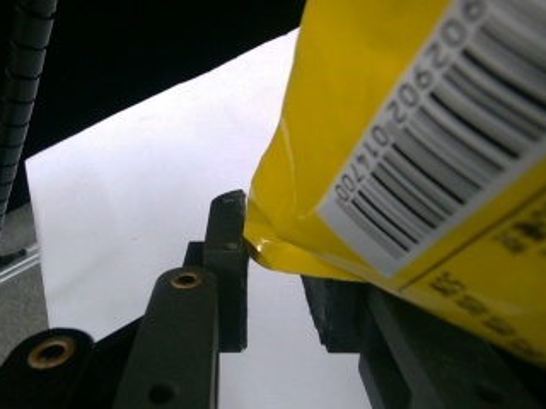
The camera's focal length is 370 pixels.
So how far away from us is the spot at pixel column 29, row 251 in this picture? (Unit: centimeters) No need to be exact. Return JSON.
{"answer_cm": 119}

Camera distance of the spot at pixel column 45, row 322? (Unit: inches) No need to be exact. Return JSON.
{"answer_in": 40}

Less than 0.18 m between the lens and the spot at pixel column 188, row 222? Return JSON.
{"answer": false}

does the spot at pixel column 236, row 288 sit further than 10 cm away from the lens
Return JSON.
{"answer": false}

